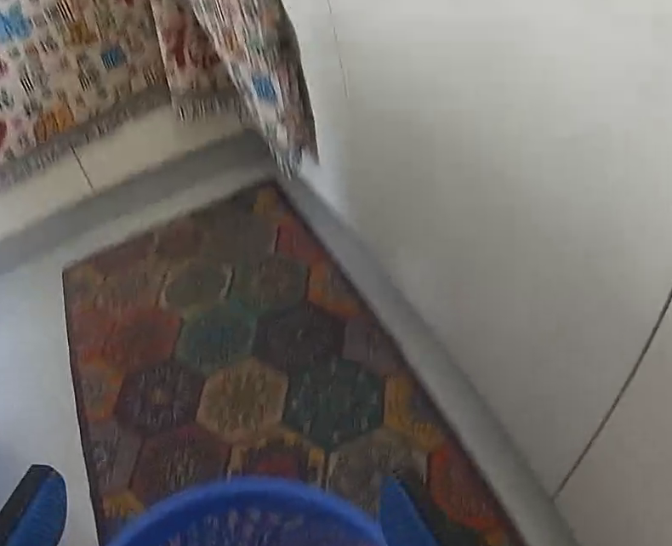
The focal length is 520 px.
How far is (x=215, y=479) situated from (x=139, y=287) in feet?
1.39

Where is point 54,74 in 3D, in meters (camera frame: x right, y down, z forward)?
(-0.470, -0.365, 0.775)

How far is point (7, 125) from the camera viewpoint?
776 millimetres

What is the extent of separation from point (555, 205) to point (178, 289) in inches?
26.99

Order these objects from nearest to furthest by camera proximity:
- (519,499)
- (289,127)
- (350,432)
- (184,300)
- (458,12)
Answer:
1. (458,12)
2. (519,499)
3. (350,432)
4. (289,127)
5. (184,300)

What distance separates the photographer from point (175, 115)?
0.96 metres

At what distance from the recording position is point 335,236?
923 millimetres

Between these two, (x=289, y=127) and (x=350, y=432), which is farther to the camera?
(x=289, y=127)

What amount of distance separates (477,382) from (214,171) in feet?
2.47

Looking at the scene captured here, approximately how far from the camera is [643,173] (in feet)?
0.87

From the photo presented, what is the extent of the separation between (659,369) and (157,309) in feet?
2.48

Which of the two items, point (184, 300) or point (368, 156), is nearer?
point (368, 156)

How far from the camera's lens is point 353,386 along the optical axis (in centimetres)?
70.3

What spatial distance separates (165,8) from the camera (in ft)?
2.47

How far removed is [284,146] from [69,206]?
0.49m

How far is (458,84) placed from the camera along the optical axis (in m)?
0.40

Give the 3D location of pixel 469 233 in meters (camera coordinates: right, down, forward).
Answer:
(0.125, -0.038, 0.478)

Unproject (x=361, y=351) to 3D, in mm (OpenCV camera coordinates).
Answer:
(38, 111, 745)

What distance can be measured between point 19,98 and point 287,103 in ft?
1.59

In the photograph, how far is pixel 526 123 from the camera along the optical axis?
0.35 meters

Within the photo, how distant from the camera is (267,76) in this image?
0.69m

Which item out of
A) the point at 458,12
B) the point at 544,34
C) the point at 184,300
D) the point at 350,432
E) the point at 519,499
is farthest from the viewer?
the point at 184,300

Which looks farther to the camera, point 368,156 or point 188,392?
point 188,392
